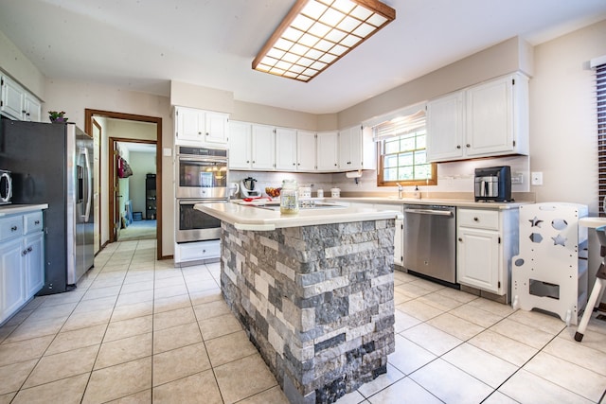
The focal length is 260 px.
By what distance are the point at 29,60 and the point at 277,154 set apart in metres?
3.24

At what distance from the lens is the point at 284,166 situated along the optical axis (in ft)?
15.5

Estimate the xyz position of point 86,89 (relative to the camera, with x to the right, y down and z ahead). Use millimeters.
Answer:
(-3014, -1570, 3664)

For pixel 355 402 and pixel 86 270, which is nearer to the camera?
pixel 355 402

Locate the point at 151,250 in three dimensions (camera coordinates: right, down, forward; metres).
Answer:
(-2.73, 0.87, 4.73)

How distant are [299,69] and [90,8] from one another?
6.51ft

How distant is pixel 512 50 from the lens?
8.36ft

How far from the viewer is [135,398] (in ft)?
4.39

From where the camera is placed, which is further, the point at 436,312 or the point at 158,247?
the point at 158,247

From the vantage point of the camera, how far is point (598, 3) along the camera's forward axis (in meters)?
2.09

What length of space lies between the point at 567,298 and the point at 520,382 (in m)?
1.14

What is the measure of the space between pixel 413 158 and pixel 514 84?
147 centimetres

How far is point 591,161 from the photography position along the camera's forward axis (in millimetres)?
2340

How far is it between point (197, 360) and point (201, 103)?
3287 mm

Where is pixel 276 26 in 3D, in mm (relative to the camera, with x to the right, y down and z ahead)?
(-248, -1612, 2420)

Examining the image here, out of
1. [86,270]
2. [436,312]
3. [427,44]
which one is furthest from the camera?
[86,270]

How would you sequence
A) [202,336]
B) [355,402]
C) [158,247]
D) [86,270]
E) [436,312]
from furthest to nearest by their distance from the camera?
[158,247], [86,270], [436,312], [202,336], [355,402]

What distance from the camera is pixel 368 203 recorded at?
3.70 m

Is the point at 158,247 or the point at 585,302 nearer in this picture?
the point at 585,302

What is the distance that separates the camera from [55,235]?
8.82 feet

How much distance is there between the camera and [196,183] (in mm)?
3746

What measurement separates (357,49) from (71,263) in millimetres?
3777

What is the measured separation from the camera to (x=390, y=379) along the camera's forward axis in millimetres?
1468
